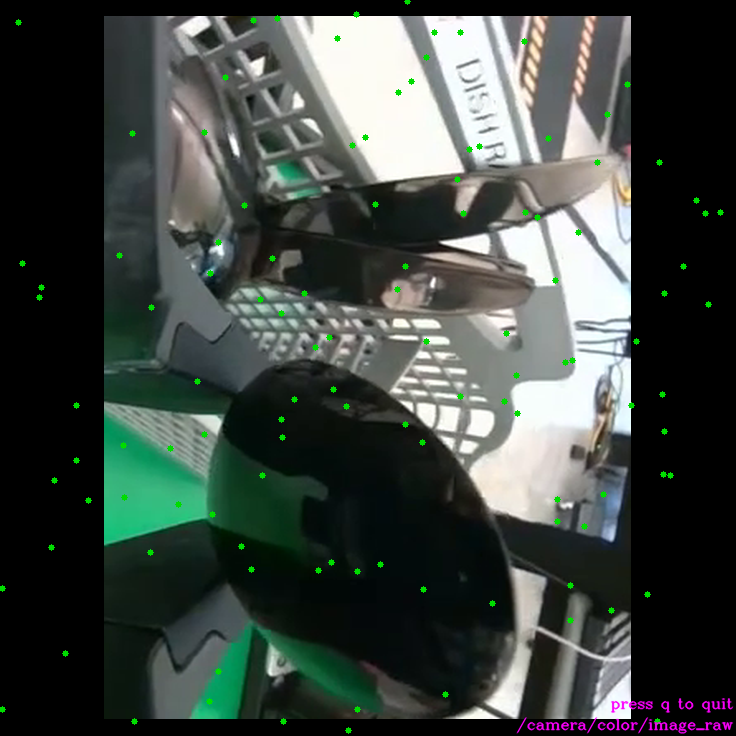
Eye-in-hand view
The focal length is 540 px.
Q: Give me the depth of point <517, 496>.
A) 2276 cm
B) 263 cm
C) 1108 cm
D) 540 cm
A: B
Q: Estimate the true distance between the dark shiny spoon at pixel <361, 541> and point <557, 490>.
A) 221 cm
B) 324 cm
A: B
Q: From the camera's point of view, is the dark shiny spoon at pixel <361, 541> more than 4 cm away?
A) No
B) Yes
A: B
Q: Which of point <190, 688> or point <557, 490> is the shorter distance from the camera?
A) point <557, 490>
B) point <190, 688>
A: B
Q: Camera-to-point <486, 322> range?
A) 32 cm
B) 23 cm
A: B
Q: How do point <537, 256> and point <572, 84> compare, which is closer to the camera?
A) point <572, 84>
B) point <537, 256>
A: B
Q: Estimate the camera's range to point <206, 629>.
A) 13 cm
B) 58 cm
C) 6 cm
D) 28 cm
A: C
